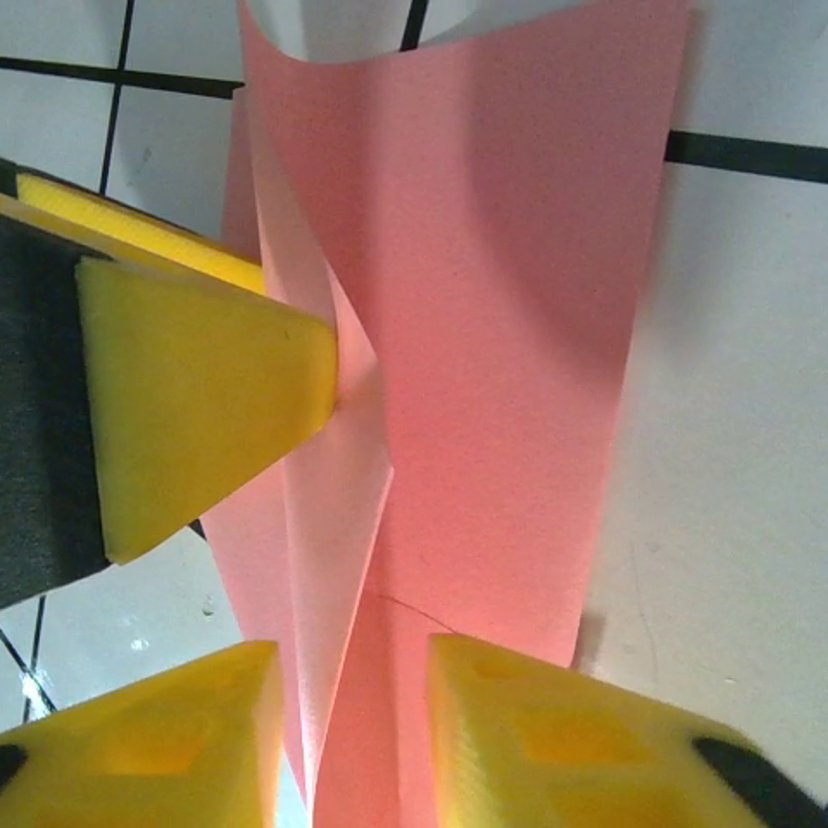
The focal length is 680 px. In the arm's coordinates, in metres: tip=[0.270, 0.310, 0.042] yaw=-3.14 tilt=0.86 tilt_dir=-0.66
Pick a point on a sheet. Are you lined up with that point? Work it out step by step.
Sheet: at (509, 345)
Spot straight below the gripper: (474, 624)
Error right in the image ≈ 0.009 m
Error up in the image ≈ 0.047 m
Image right, in the arm's axes = (cos(yaw), sin(yaw)) = (cos(-3.14), sin(-3.14)) = (-1.000, -0.002)
Image up, in the arm's axes = (-sin(yaw), cos(yaw)) = (0.002, -1.000)
Move = error right × image right + error up × image up = 0.009 × (-1.000, -0.002) + 0.047 × (0.002, -1.000) = (-0.009, -0.047) m
Target = tip + move = (0.270, 0.310) + (-0.009, -0.047) = (0.261, 0.263) m
Length of the move = √((-0.009)² + (-0.047)²) = 0.048 m
Lined up (within 0.02 m)? 0.048 ≥ 0.02, so no
